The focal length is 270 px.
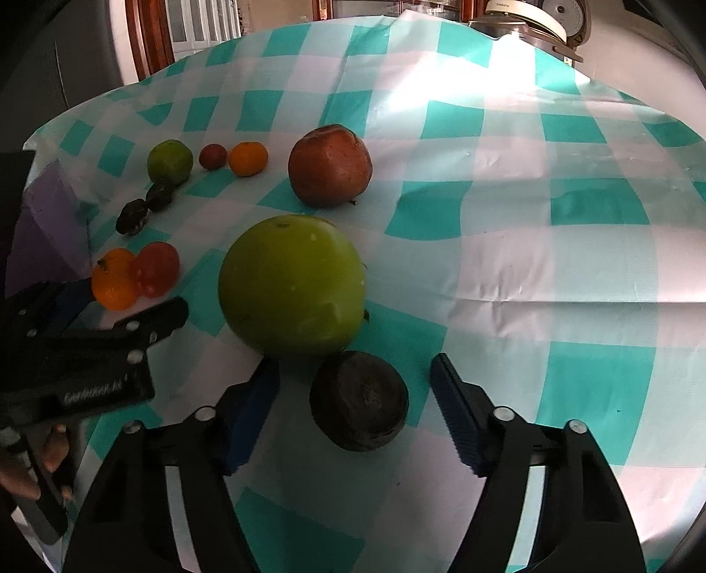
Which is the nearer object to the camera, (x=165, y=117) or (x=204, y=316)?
(x=204, y=316)

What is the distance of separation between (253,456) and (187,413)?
0.042 m

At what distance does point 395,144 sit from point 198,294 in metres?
0.204

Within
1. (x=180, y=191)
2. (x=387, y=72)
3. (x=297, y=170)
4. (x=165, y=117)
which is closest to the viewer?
(x=297, y=170)

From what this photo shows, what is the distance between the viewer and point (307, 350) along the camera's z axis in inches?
3.83

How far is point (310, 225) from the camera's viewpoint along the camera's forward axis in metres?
0.097

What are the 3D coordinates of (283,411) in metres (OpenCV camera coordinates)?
(-0.032, 0.053, 0.111)

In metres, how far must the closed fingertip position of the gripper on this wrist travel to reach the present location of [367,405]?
0.042

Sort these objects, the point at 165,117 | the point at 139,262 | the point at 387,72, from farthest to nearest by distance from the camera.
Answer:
1. the point at 165,117
2. the point at 387,72
3. the point at 139,262

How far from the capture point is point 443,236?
0.162m

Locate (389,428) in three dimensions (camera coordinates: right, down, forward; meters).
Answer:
(0.012, 0.048, 0.087)

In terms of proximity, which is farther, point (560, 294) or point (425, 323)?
point (425, 323)

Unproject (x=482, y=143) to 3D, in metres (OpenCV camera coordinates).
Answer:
(0.101, -0.118, 0.175)

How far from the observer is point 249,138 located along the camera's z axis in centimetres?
26.4

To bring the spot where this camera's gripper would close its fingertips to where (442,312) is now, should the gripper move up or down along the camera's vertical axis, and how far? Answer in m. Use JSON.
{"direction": "up", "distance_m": 0.026}

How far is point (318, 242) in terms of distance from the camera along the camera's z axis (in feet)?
0.304

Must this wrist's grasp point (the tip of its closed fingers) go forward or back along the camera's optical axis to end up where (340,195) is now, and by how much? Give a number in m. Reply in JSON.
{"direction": "forward", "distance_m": 0.054}

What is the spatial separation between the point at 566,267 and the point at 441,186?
0.112 meters

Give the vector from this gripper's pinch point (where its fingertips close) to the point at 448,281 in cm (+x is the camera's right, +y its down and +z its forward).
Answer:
(5.2, -4.3, 2.0)

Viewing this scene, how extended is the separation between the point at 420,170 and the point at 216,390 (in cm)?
20.5

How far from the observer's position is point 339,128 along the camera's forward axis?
0.563ft

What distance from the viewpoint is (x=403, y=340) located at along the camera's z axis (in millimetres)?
132

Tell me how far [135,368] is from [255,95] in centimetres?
32.4

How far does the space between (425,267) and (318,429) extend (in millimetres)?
108

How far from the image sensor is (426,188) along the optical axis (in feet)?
0.621

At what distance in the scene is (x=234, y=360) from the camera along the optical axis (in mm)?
127
